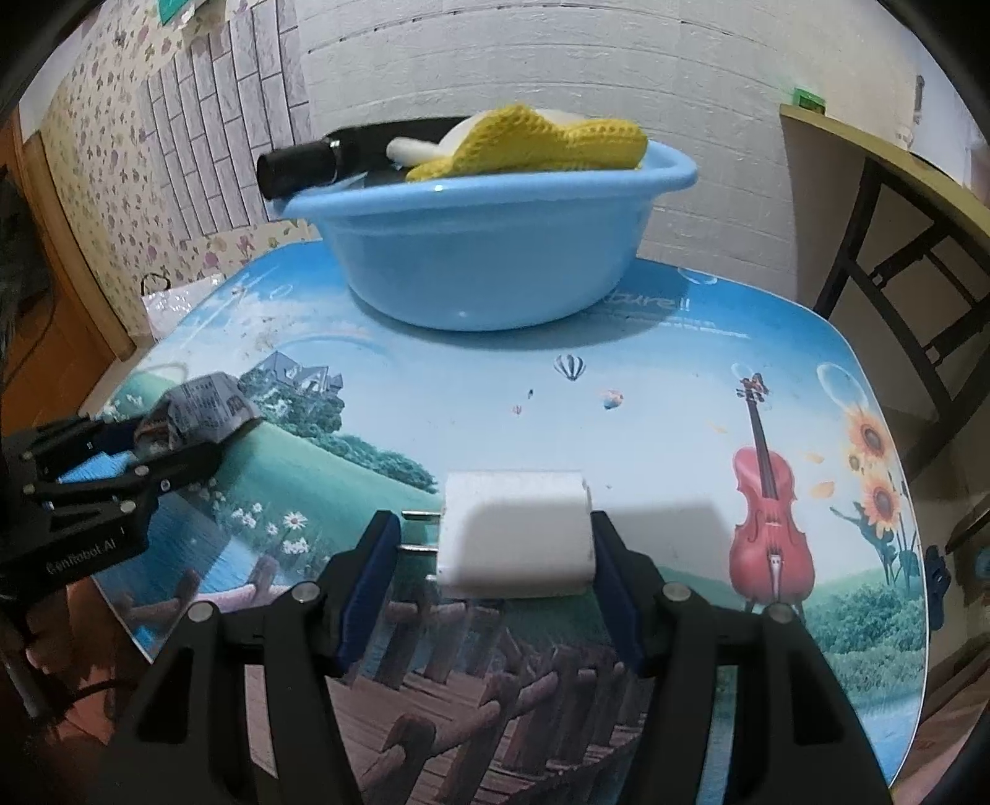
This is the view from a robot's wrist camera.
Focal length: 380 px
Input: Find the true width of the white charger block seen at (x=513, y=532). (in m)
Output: Around 0.04 m across.
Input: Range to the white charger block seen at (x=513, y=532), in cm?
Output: Maybe 10 cm.
